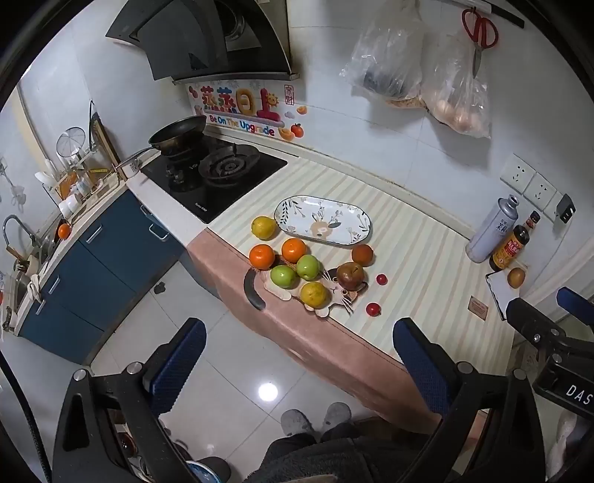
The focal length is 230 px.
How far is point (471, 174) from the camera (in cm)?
48.0
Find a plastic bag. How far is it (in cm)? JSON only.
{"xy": [454, 96], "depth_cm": 30.3}
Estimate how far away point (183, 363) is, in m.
0.09
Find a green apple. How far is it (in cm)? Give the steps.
Pixel: (308, 265)
Edge pixels: (296, 267), (319, 267)
Span in pixels = 319 - 296 = 23 px
Actual span ≈ 5.3 cm
Depth = focal length * actual span / span in pixels = 230 * 5.3 / 23 = 53.0 cm
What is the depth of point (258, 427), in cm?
93.1
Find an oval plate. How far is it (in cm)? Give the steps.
Pixel: (306, 217)
Edge pixels: (274, 210), (369, 229)
Span in pixels = sqrt((369 - 274)^2 + (229 - 210)^2) = 97 px
Actual span ≈ 28.1 cm
Depth = focal length * actual span / span in pixels = 230 * 28.1 / 97 = 66.6 cm
